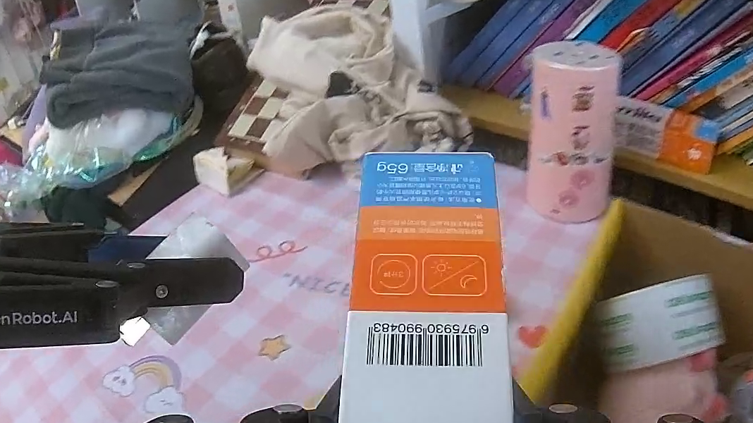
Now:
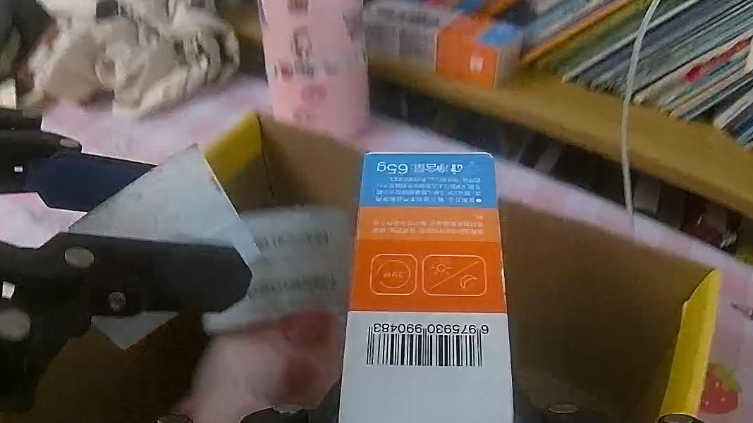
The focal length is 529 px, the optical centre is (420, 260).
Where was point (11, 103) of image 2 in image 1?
[220, 169]
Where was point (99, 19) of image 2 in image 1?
[332, 94]
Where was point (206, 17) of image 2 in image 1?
[440, 100]
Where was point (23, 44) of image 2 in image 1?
[208, 111]
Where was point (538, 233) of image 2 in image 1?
out of view
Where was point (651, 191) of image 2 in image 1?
out of view
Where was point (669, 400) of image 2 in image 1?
out of view
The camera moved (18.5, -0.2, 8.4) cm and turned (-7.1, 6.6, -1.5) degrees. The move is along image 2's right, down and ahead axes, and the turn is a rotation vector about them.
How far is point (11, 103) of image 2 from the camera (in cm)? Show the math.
In image 1: (220, 169)
Lens distortion: too large to triangulate
Estimated depth ≈ 46.8 cm
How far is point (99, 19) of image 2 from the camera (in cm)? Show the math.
In image 1: (332, 94)
Lens distortion: too large to triangulate
Estimated depth ≈ 44.4 cm
